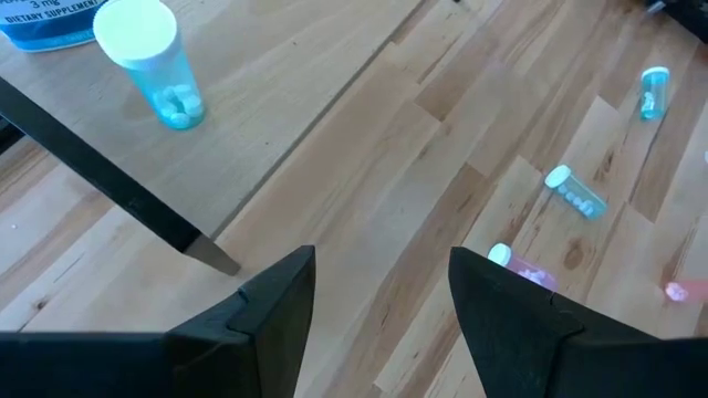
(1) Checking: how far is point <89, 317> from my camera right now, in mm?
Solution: approx. 280 millimeters
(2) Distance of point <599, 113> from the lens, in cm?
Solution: approx. 43.5 centimeters
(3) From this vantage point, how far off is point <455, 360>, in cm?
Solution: approx. 32.8 centimeters
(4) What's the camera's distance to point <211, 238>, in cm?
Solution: approx. 17.3 centimeters
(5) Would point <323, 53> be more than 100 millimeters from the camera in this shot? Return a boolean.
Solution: true
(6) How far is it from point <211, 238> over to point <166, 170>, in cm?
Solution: approx. 4.0 centimeters
